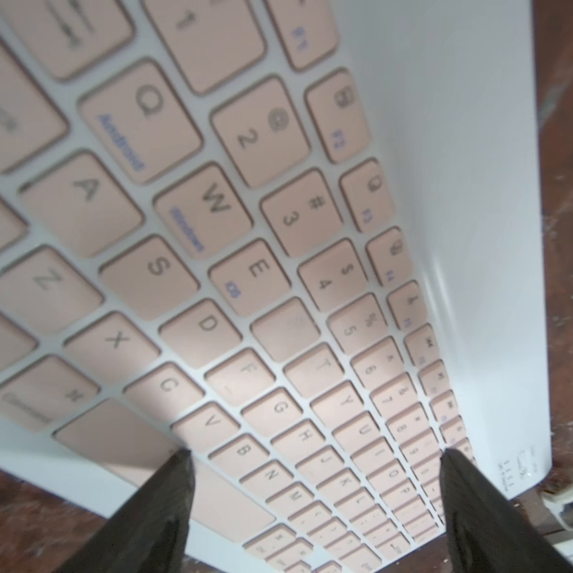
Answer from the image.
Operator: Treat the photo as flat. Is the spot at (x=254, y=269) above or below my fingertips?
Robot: The spot at (x=254, y=269) appears above the fingertips in the photo.
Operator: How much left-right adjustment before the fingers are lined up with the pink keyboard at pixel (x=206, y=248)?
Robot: It comes to 2.3cm left.
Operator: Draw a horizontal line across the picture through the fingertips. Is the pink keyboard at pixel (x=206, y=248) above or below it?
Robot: In the picture, the pink keyboard at pixel (x=206, y=248) is above the fingertips.
